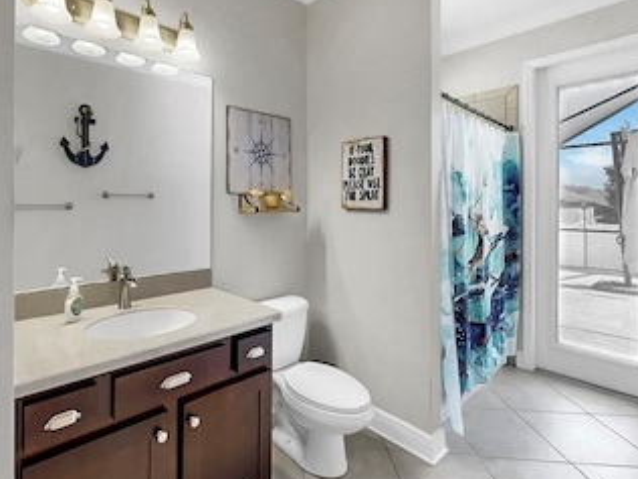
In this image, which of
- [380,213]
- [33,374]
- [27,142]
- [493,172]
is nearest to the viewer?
[33,374]

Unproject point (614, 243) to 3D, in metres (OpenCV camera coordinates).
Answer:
(1.81, -0.01, 2.86)

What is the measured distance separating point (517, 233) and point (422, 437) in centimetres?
172

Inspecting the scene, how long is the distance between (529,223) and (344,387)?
77.6 inches

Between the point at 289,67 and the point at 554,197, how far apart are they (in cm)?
203

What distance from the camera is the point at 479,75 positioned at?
3.26 metres

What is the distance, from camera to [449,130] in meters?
2.25

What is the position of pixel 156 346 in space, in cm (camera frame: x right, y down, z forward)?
(-52, 33, 118)

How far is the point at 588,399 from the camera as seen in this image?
284cm

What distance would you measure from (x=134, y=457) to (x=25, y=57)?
144 centimetres

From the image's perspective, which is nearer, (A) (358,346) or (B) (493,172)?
(A) (358,346)

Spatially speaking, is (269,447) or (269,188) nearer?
(269,447)

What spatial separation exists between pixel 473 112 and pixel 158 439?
91.9 inches

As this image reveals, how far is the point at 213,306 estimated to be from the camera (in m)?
1.68

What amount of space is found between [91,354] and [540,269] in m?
2.97

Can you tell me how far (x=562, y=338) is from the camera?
311 centimetres

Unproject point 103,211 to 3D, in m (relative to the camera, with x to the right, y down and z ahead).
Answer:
(-0.94, -0.13, 1.55)

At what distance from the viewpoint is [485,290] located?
8.83 feet

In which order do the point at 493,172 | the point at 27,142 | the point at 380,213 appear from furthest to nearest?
1. the point at 493,172
2. the point at 380,213
3. the point at 27,142

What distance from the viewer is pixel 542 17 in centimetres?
290

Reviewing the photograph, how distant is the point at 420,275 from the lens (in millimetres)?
2050

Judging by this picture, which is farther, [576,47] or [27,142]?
[576,47]

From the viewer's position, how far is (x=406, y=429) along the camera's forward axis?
2154 mm
